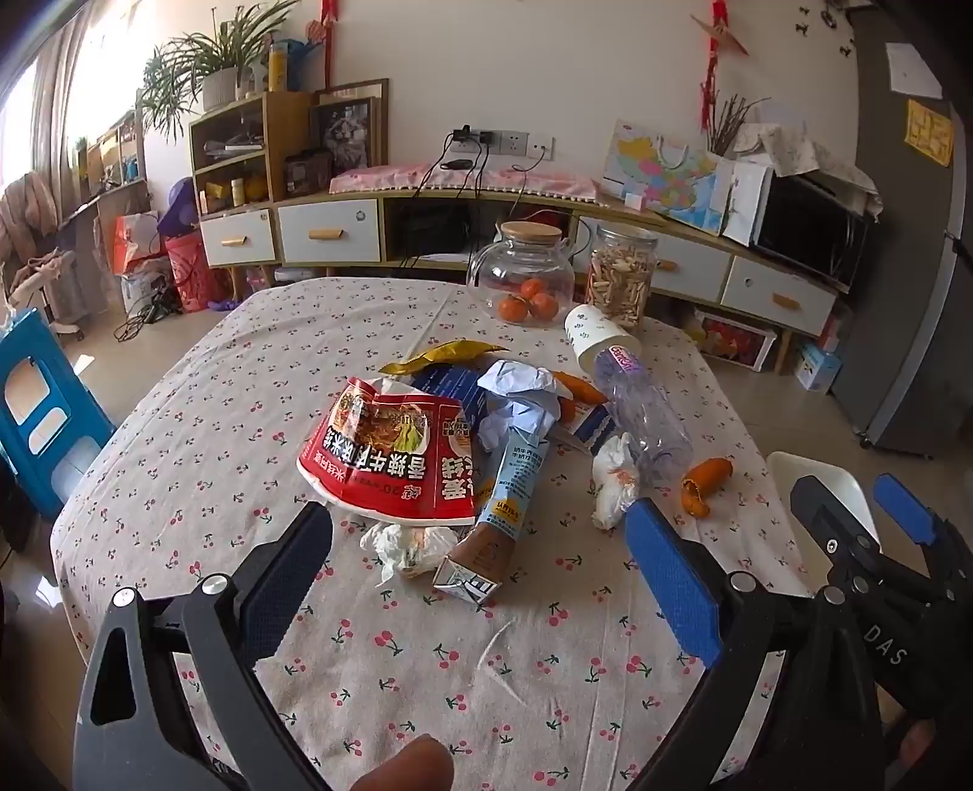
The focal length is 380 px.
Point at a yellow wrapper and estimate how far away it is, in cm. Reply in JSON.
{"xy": [457, 350], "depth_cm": 36.5}
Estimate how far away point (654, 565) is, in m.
0.09
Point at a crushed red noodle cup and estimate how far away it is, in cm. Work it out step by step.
Pixel: (390, 451)
Endpoints: (376, 518), (417, 390)
Size in the image = √((417 - 376)² + (518 - 390)²) = 134 px
Actual size ≈ 8.9 cm
Distance from the camera = focal length · actual size / size in the image = 380 · 8.9 / 134 = 25.2 cm
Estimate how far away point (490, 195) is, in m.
0.89
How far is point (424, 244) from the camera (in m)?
1.04
